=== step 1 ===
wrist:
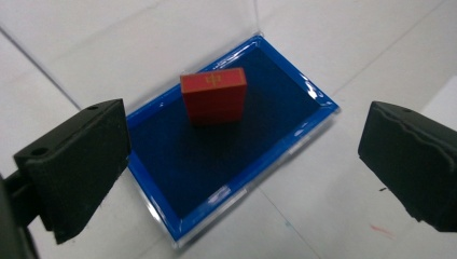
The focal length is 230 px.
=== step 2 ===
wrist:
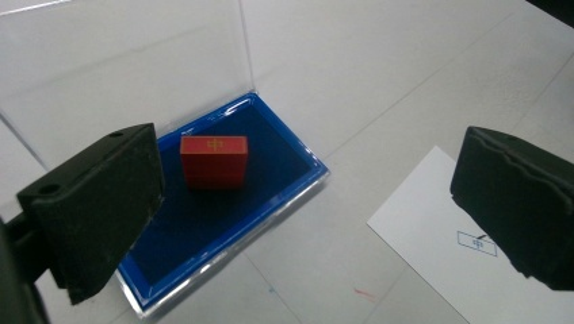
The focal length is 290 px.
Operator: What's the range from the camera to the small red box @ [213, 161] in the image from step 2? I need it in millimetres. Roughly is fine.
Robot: The small red box @ [213, 161] in the image from step 2 sits about 149 mm away.
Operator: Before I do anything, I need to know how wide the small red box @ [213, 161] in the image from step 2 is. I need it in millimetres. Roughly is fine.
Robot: Around 32 mm, I'd say.
